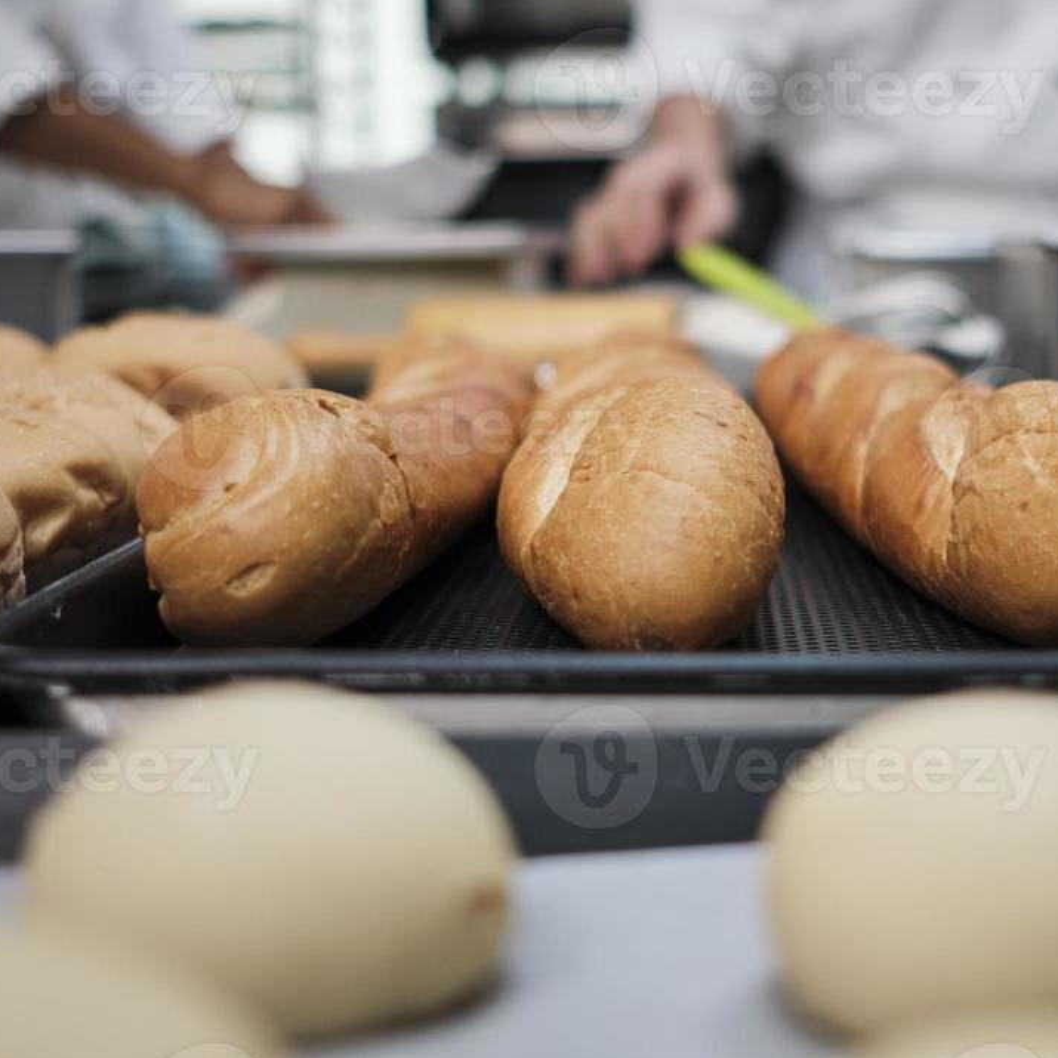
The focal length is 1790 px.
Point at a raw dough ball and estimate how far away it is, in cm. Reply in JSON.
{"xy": [287, 857], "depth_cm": 36.9}
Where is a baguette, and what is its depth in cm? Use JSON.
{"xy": [1009, 496], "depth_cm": 48.6}
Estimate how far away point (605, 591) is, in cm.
47.6
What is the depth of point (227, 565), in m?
0.471
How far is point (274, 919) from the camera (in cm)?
36.5
